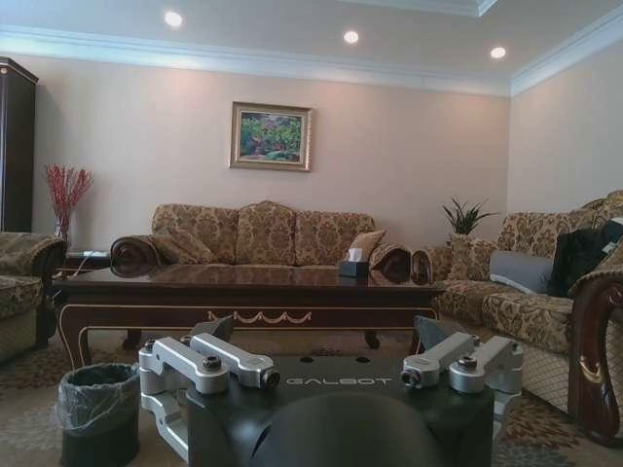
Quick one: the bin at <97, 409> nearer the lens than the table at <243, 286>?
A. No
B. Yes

B

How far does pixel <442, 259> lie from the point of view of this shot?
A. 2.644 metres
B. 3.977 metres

A

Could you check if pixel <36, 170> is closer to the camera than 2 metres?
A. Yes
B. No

B

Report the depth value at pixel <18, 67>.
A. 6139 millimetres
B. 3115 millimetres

B

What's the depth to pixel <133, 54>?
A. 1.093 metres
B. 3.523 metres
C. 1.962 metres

B

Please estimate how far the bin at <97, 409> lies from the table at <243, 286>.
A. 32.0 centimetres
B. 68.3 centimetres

B

